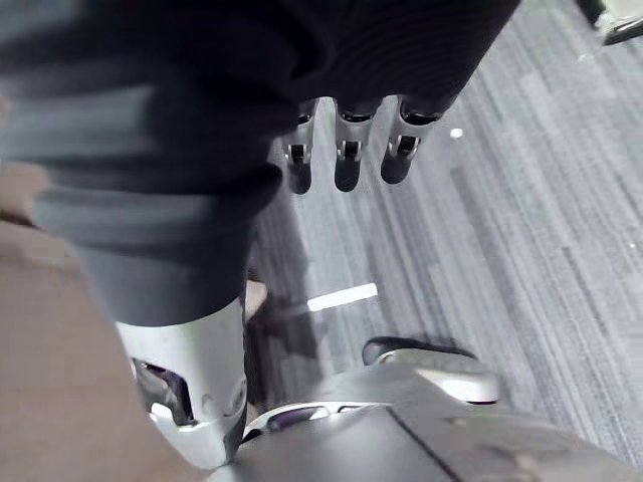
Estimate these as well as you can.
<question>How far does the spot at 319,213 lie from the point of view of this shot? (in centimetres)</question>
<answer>67</answer>
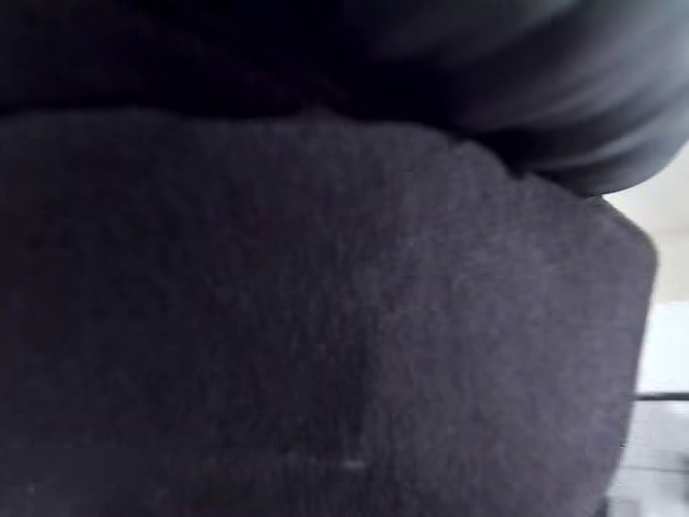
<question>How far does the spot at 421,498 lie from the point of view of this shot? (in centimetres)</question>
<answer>6</answer>
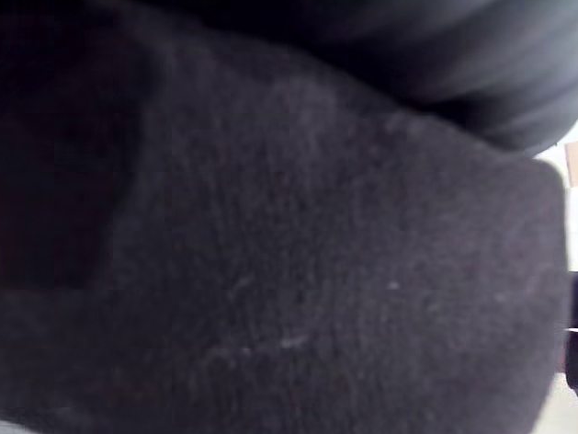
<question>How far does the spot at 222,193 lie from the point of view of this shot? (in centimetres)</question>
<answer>6</answer>
